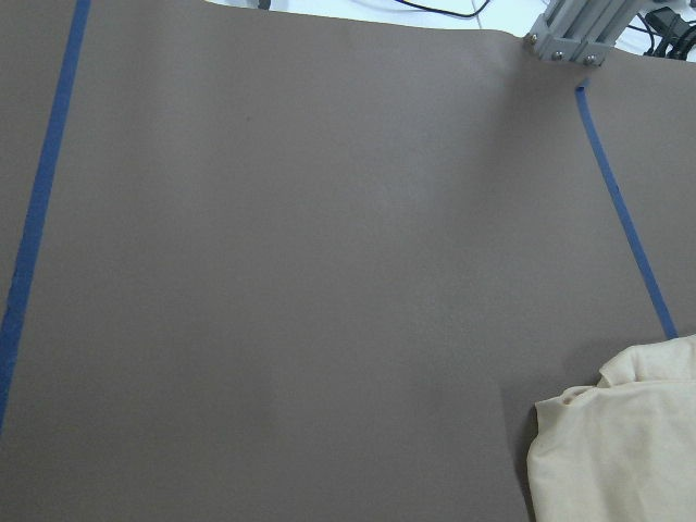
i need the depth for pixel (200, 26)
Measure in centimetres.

About 37.9 cm.

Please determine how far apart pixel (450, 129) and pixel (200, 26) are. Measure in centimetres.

Approximately 20.3 cm.

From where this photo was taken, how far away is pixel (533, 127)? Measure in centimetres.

I'd say 40.2 cm.

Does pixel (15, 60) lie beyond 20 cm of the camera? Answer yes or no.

Yes.

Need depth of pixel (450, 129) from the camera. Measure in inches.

Looks like 15.1 in.

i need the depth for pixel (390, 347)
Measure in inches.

11.5 in.

